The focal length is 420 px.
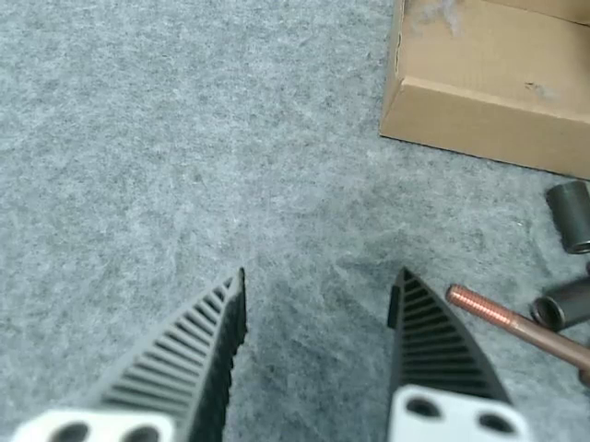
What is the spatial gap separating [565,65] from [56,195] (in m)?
0.296

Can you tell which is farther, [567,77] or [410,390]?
[567,77]

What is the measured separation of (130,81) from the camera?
21.8cm

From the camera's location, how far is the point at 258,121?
0.210m

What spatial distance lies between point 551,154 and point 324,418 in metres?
0.168

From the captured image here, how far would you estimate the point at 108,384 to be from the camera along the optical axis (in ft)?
0.270

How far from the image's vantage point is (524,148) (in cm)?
21.0

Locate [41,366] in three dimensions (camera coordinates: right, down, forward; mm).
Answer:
(-96, 54, 159)

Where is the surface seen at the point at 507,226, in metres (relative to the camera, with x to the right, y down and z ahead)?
(0.098, 0.001, 0.192)

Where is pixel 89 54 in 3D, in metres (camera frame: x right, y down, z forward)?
(-0.110, -0.091, 0.224)

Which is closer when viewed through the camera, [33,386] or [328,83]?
[33,386]

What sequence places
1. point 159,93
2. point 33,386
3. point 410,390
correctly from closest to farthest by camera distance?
point 410,390 → point 33,386 → point 159,93

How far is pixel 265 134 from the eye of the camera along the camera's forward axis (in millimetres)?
207

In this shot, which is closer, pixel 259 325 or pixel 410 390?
pixel 410 390

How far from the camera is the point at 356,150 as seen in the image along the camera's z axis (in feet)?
0.675

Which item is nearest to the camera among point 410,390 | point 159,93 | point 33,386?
point 410,390

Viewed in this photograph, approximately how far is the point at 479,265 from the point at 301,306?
0.080m

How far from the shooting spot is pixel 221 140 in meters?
0.205

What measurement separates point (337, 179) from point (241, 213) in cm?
4.9

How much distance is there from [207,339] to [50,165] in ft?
0.486

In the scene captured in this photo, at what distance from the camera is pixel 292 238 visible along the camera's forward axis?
186 mm

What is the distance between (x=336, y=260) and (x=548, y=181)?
0.118 meters

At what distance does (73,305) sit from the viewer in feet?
0.557
